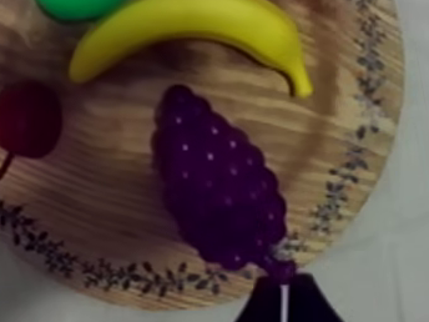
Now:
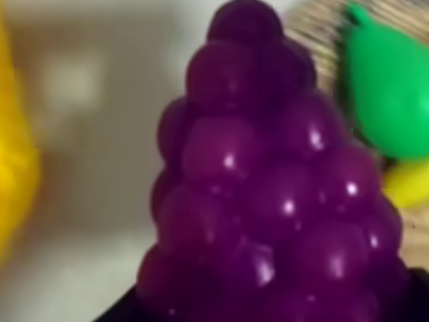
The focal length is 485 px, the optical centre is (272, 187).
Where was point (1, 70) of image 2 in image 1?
out of view
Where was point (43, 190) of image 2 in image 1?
out of view
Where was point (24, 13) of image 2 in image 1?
out of view
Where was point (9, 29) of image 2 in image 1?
out of view
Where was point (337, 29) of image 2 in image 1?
out of view
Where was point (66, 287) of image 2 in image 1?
out of view
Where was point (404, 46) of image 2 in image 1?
out of view
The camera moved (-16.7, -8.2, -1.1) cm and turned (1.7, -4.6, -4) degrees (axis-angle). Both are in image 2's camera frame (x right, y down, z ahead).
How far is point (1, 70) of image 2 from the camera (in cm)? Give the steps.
Match in image 1: out of view, so can't triangulate
Depth ≈ 27.0 cm
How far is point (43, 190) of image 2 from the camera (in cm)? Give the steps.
Match in image 1: out of view, so can't triangulate
Depth ≈ 30.0 cm
